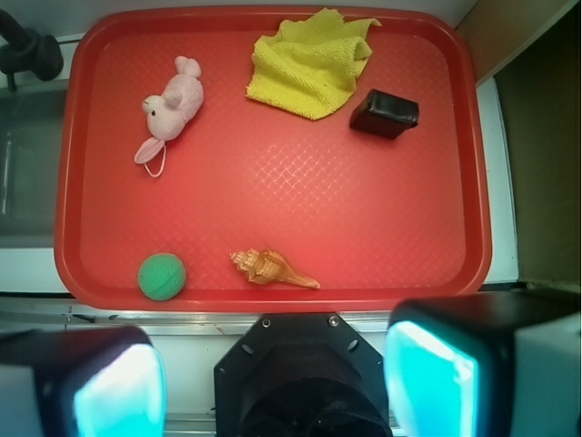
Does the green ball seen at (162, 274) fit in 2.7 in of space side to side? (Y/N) Y.
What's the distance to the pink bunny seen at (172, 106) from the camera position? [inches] 10.4 in.
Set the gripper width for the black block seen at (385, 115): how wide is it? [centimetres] 5.5 cm.
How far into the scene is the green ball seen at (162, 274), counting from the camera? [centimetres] 24.5 cm.
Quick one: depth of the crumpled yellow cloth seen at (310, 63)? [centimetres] 28.8 cm.
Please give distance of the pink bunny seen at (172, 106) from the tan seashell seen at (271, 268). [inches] 6.6 in.
